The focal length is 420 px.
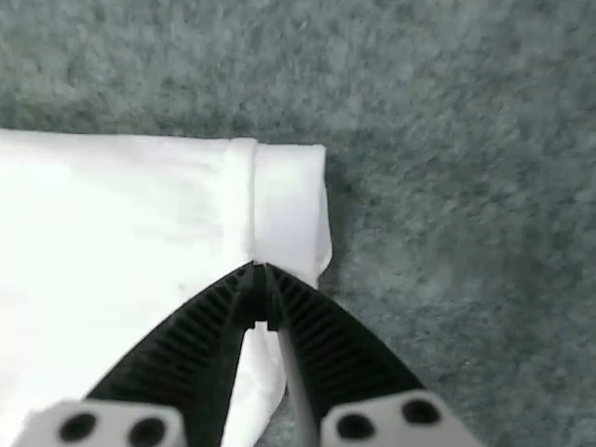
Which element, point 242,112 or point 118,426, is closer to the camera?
point 118,426

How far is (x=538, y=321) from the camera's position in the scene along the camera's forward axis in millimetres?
159

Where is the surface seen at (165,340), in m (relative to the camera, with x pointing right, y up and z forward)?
(-0.029, -0.028, 0.097)

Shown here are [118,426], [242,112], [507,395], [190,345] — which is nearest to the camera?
[118,426]

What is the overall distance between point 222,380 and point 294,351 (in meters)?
0.018

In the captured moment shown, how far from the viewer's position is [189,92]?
13.5 cm

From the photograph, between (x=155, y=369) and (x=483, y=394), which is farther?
(x=483, y=394)

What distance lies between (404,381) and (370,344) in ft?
0.041

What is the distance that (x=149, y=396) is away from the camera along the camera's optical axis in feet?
0.270

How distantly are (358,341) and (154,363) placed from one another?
4.6cm

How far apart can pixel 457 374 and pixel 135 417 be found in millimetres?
135

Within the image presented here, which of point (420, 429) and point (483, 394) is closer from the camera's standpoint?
point (420, 429)

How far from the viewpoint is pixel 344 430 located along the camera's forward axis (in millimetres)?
74

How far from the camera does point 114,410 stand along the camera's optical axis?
7.4 cm

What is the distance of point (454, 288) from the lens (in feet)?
0.509

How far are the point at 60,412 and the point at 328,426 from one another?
46 mm

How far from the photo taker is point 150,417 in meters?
0.073

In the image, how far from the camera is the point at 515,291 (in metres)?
0.155

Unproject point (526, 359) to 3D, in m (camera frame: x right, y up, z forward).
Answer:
(0.091, -0.055, 0.164)

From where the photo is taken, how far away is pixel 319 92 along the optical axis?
0.133 metres

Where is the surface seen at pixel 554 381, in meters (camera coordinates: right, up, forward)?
(0.104, -0.065, 0.167)

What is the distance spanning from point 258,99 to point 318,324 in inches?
2.86

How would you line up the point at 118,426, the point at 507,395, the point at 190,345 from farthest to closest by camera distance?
the point at 507,395
the point at 190,345
the point at 118,426
